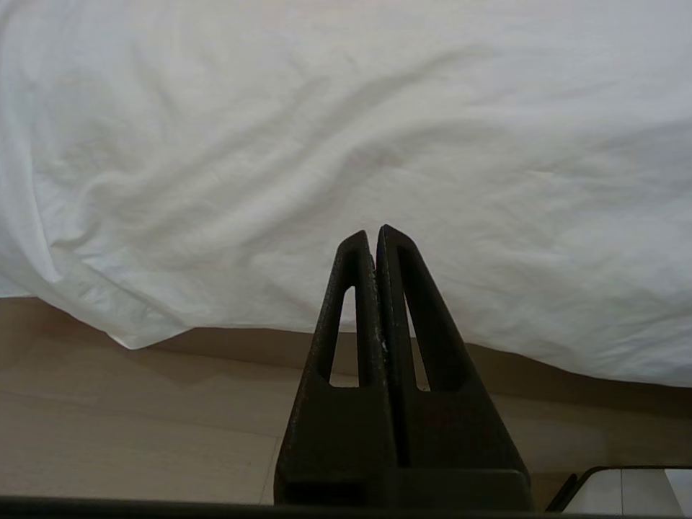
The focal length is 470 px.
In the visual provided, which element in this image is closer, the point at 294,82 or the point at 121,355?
the point at 294,82

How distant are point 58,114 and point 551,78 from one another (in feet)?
1.394

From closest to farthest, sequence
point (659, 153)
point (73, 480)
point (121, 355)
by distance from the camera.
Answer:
1. point (659, 153)
2. point (73, 480)
3. point (121, 355)

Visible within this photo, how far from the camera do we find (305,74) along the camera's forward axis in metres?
0.391

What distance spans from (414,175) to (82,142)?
0.305 metres

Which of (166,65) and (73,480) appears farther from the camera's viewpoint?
(73,480)

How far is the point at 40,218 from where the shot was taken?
45.0 centimetres

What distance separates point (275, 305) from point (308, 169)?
13.8 centimetres

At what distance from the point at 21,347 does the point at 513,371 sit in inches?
36.55

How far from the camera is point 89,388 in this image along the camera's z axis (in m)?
0.835

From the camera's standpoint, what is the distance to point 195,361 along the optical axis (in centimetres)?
86.1

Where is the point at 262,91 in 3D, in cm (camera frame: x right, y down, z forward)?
(-7.0, -14.1, 39.7)

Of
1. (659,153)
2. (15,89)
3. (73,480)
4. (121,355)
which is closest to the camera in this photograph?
(659,153)

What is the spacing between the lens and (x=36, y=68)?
43.7 centimetres

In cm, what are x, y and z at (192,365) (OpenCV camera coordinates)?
(-28.1, 19.3, 85.6)

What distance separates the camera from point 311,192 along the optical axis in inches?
15.73

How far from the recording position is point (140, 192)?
16.85 inches

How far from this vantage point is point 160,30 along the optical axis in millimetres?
423

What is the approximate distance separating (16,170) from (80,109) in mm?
91

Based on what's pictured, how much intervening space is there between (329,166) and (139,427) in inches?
24.75

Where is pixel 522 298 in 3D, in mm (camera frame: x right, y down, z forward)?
(147, 32, 396)

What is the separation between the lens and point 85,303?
0.483 metres

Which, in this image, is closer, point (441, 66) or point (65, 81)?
point (441, 66)
